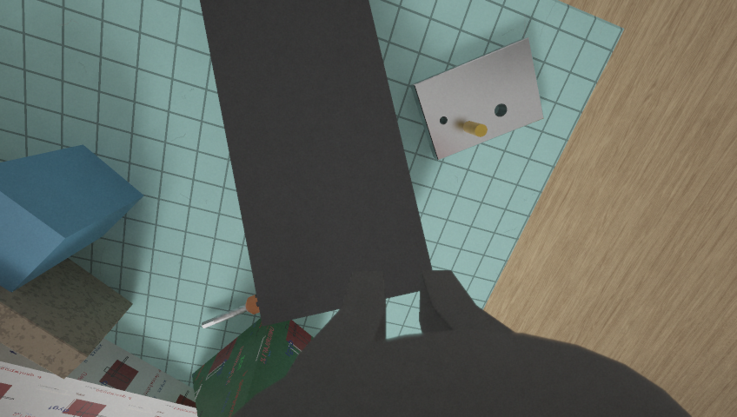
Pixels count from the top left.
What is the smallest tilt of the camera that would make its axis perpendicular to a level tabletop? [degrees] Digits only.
21

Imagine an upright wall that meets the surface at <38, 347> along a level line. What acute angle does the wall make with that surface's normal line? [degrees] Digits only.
25

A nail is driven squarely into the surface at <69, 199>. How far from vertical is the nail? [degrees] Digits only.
90

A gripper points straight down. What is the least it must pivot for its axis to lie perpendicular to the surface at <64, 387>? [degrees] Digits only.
14

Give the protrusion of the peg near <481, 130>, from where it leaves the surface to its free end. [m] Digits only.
0.020

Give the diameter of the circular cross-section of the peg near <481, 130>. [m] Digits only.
0.007

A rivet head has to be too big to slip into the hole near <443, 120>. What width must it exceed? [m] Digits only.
0.005

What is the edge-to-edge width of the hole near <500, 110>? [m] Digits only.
0.008

